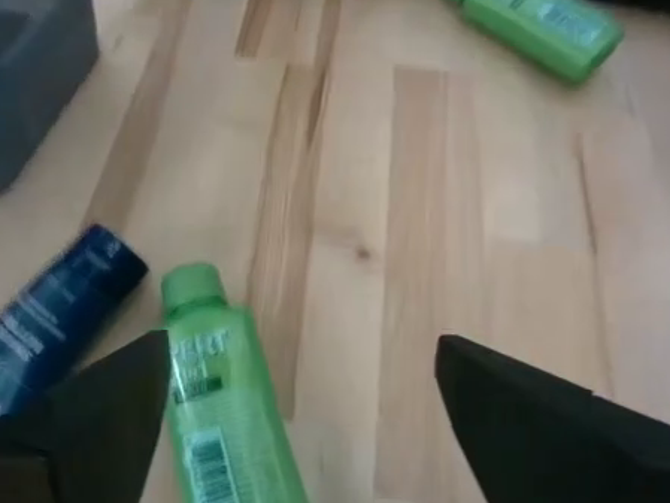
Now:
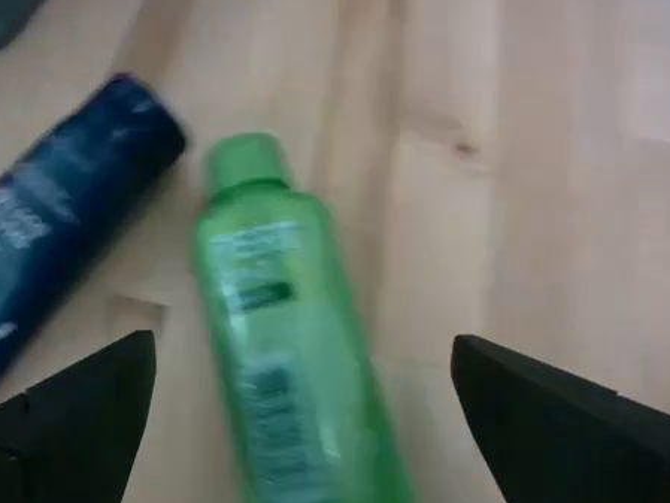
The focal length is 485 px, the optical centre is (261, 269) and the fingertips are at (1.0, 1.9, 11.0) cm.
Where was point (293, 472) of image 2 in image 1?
out of view
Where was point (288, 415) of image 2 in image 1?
[222, 475]
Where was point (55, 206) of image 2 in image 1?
[50, 328]
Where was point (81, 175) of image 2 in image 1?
[67, 304]
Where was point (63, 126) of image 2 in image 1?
[54, 268]
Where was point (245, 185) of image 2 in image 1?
[190, 304]
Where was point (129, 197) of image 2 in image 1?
[103, 316]
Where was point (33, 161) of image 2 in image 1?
[34, 294]
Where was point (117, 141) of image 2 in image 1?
[93, 277]
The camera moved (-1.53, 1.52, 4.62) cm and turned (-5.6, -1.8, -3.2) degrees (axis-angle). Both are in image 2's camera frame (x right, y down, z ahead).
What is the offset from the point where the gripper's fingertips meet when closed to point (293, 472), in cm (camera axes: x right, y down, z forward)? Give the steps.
In image 1: out of view, so can't triangulate
Depth: about 9.4 cm
Right of the camera = (x - centre x) * depth / focal length = (293 - 261) * 9.4 / 485 = 0.6 cm
Down from the camera = (y - centre y) * depth / focal length = (472 - 269) * 9.4 / 485 = 3.9 cm
From the fingertips = (right, down, depth) - fingertips = (0.6, 3.9, 9.4) - (1.0, 1.9, 11.0) = (-0.4, 2.0, -1.6) cm
Between the fingers? maybe
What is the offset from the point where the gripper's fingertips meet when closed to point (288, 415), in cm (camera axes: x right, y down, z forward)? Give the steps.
In image 1: (222, 475)
Lens distortion: small
Corrected for the turn = (222, 475) rotated by (5.6, 1.8, 3.2) degrees = (229, 419)
Shift in x = 229 - 288 = -59 px
Pixels from centre = 229 - 261 = -32 px
Depth = (focal length * move right - pixels from centre * move ahead) / shift = (485 * (-1.53) - (-32) * 4.62) / (-59) = (-742.05 - (-147.84)) / (-59) = -594.21 / (-59) = 10.1 cm
Right of the camera = (x - centre x) * depth / focal length = (288 - 261) * 10.1 / 485 = 0.6 cm
Down from the camera = (y - centre y) * depth / focal length = (415 - 269) * 10.1 / 485 = 3.0 cm
From the fingertips = (right, down, depth) - fingertips = (0.6, 3.0, 10.1) - (1.0, 1.9, 11.0) = (-0.4, 1.1, -0.9) cm
Between the fingers? yes
